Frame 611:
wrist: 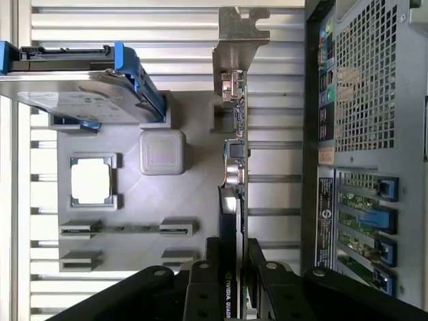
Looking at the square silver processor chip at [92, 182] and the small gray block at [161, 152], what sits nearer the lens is the small gray block.
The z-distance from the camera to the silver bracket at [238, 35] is 13 cm.
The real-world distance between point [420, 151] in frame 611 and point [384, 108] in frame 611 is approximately 4 cm.
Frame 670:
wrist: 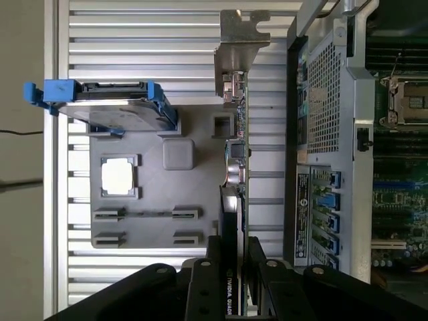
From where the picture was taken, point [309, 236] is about 36 cm away.
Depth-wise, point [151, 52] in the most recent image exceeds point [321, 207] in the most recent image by 6 cm.
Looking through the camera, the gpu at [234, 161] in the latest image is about 16 cm away.
